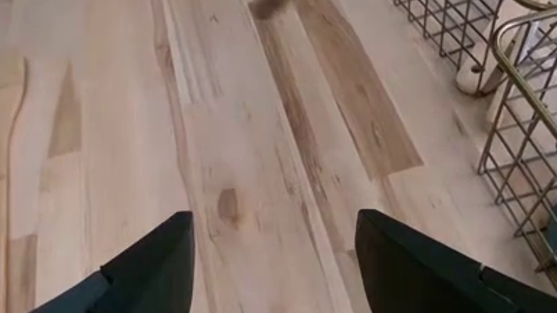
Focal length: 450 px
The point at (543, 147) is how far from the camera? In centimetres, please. approx. 35.3cm
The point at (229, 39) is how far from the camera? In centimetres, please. approx. 44.0cm
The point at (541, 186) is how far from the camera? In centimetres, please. approx. 33.8cm
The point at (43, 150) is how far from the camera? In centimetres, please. approx. 38.3cm
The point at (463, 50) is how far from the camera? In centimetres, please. approx. 40.9cm
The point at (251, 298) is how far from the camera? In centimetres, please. approx. 30.8cm
